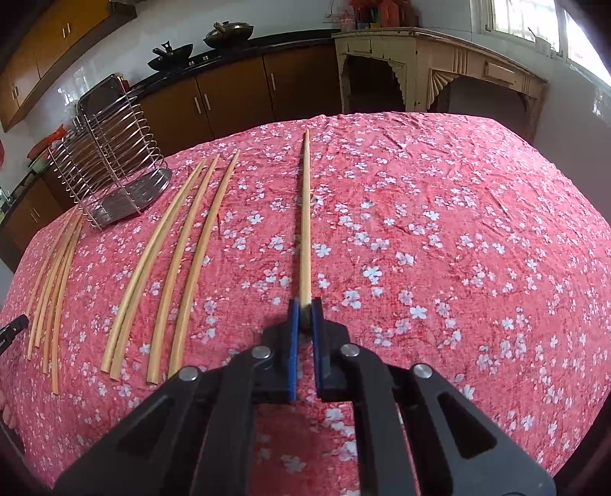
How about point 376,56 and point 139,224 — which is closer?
point 139,224

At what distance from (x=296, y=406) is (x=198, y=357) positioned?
0.06m

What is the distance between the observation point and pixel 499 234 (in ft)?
0.48

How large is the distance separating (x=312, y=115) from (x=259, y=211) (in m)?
1.30

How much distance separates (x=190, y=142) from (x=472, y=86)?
1744 mm

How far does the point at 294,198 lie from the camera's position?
19.6 centimetres

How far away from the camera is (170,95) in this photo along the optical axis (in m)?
0.92

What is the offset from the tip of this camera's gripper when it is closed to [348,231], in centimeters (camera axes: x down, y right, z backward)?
(-4.9, 2.9, -3.5)

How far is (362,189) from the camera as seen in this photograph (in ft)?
0.64

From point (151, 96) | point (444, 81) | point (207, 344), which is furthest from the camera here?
point (151, 96)

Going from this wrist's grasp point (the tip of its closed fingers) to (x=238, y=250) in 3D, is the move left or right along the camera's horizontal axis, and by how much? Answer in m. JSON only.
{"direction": "left", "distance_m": 0.049}

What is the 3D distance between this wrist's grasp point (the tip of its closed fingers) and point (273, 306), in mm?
20

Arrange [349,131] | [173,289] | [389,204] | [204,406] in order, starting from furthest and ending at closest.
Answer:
[349,131] > [389,204] > [173,289] > [204,406]

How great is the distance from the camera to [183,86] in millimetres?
914

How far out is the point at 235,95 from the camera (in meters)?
1.04

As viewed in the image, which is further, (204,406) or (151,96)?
(151,96)

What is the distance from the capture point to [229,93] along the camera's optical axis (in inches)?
40.42

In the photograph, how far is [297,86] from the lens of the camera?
107.8 cm

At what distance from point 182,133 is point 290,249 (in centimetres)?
137.3

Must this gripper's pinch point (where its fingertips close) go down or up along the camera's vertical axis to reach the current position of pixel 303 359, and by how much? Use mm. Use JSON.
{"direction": "down", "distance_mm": 20}

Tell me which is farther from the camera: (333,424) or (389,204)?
(389,204)

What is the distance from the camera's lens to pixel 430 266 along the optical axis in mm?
137

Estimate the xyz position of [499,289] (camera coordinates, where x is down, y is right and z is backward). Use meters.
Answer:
(0.027, 0.131, -0.116)

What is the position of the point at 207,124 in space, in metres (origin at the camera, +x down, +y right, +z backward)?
(-0.715, -0.559, -1.130)

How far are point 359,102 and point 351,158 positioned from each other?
0.90 m

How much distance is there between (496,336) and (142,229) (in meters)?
0.31

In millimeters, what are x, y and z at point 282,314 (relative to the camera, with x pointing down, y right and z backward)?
(37, -13, -130)
